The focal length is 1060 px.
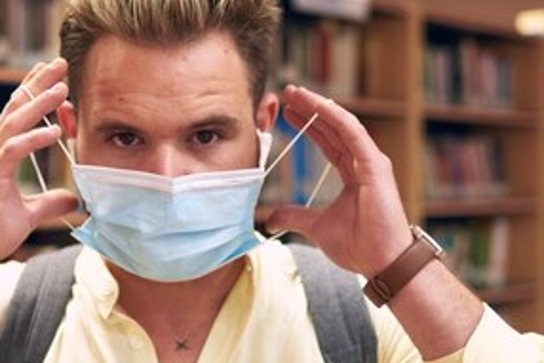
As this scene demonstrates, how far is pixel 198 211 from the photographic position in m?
1.29

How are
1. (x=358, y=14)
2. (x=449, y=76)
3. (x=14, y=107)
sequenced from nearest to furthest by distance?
(x=14, y=107) < (x=358, y=14) < (x=449, y=76)

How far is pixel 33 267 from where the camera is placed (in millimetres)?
1368

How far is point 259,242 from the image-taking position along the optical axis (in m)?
1.37

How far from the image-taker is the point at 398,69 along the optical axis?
404 centimetres

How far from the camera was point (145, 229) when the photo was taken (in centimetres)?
128

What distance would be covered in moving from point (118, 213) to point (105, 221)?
0.02m

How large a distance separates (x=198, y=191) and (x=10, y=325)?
29cm

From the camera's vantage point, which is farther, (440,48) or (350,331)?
(440,48)

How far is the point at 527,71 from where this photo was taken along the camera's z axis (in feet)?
16.0

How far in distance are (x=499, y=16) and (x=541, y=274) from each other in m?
3.30

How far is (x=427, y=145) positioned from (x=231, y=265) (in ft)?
10.4

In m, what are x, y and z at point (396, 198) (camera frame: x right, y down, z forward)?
(0.14, 0.02, 1.23)

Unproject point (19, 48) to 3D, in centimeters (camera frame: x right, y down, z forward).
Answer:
(-70, -37, 292)

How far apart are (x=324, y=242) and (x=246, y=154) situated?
15 cm

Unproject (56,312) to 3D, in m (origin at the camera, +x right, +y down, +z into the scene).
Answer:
(-0.27, 0.16, 1.30)

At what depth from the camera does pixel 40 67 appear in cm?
125

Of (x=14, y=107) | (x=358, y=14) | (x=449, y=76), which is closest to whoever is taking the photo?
(x=14, y=107)

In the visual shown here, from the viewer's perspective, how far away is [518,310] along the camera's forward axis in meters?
4.83

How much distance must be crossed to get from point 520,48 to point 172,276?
3848 mm

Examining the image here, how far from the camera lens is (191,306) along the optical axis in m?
1.35

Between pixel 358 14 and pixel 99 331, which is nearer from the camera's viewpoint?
pixel 99 331

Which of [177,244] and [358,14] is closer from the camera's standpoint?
[177,244]
